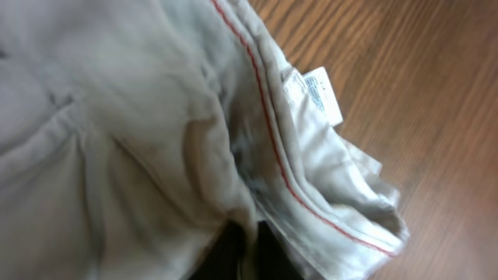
How far into the scene is the small white tag seen at (317, 80), counting from the camera (centimeters)? Answer in JSON. Answer: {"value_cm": 17}
Compute the lateral displacement of the small white tag seen at (317, 80) from the center of the fingertips. Report lengths in centimeters. Answer in JSON. Count right as positive. Answer: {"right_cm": 4}
